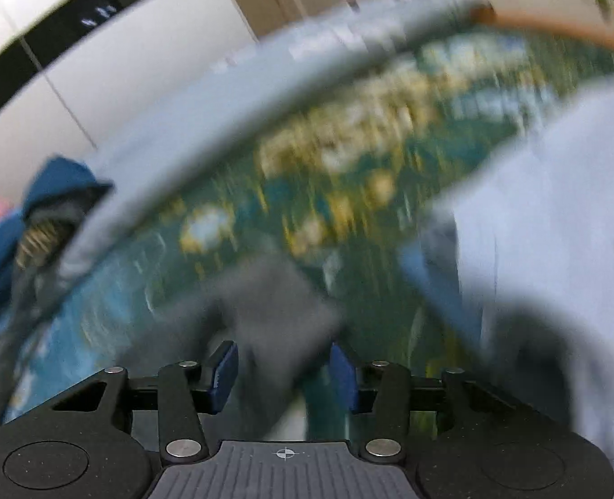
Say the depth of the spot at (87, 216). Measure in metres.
0.450 m
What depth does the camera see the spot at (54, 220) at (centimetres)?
39.8 cm
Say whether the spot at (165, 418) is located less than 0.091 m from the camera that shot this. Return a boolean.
true
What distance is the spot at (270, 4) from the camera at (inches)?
108.6 in
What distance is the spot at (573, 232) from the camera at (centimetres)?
8.9 cm
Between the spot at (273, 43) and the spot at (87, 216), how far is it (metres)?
1.042 m
